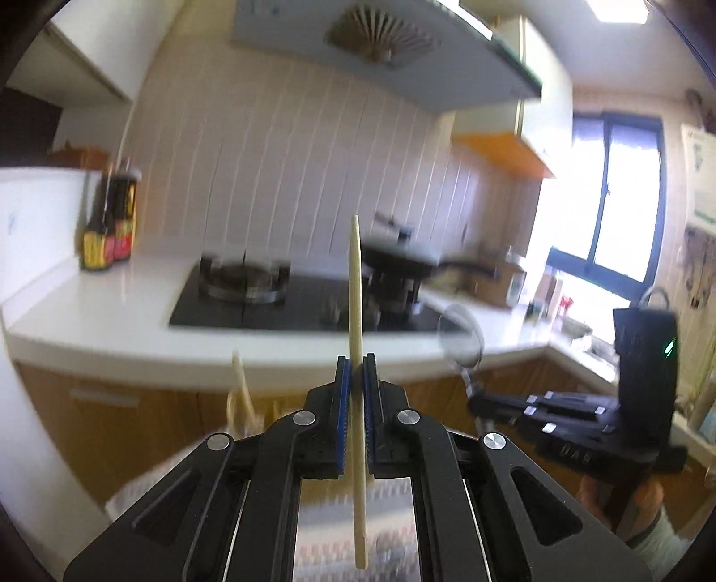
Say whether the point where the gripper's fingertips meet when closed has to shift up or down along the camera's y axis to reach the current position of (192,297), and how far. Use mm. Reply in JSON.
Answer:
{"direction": "up", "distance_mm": 36}

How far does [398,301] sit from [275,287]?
34.1cm

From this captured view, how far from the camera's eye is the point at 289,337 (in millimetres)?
452

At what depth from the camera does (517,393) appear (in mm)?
850

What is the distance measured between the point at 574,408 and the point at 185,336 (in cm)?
47.8

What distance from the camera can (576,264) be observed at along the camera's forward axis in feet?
3.854

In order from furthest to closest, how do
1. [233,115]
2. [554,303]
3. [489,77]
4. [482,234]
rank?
[482,234] > [554,303] > [233,115] > [489,77]

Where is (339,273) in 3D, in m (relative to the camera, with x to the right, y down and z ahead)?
(-0.068, -0.088, 1.005)

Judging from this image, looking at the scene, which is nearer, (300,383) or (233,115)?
(300,383)

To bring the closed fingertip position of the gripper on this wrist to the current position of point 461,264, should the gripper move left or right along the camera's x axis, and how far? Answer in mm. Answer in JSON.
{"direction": "right", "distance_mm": 238}

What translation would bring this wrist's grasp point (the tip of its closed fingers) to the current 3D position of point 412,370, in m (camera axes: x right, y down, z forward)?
(0.104, 0.102, 0.370)

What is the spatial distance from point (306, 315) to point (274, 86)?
0.765m

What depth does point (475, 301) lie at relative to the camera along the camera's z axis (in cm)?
114.0

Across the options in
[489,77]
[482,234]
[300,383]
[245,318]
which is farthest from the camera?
[482,234]

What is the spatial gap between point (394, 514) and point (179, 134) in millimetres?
1056

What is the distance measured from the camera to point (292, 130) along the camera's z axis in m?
0.774

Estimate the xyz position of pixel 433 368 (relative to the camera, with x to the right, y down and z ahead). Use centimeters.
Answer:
(15.2, 14.4, 52.8)

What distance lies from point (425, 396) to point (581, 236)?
1.349m

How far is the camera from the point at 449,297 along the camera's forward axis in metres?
1.063

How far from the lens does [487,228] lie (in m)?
1.305

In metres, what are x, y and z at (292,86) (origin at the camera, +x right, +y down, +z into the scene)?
(-0.220, -0.708, 0.706)

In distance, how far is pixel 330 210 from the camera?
93.4 cm

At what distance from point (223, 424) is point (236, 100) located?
35.38 inches

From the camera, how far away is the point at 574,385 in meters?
0.699

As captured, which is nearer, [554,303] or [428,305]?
[428,305]

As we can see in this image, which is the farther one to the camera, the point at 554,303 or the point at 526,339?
the point at 554,303

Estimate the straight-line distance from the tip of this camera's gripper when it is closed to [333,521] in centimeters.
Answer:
26.9
